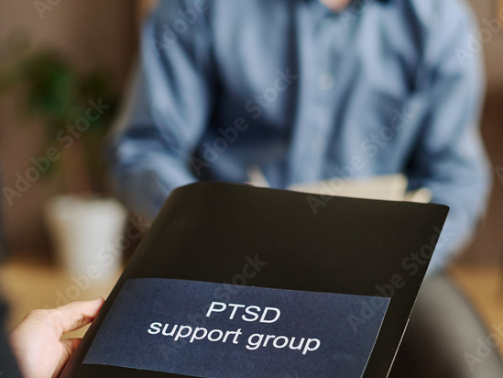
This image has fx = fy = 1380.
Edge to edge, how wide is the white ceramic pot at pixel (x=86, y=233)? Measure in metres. 0.221 m.
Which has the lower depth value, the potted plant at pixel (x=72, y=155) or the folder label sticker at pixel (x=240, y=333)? The folder label sticker.
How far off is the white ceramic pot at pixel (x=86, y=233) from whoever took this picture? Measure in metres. 3.640 m.
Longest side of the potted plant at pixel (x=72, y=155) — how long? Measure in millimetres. 606 mm.
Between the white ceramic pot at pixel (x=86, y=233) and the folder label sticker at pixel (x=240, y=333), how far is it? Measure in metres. 2.659 m.
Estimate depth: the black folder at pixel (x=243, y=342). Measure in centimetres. 103.6 cm.
